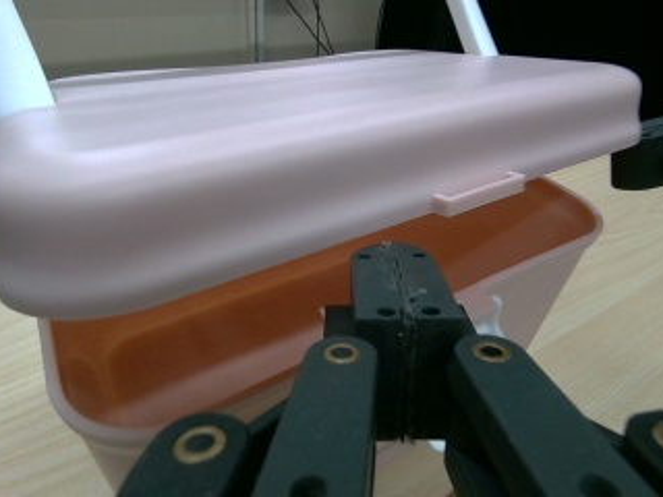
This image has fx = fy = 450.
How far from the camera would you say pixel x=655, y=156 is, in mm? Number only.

171

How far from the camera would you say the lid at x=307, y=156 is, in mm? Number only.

103

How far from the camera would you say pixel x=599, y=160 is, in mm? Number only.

537

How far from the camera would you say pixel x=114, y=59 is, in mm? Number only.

1339

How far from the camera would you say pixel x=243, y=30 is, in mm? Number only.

1461

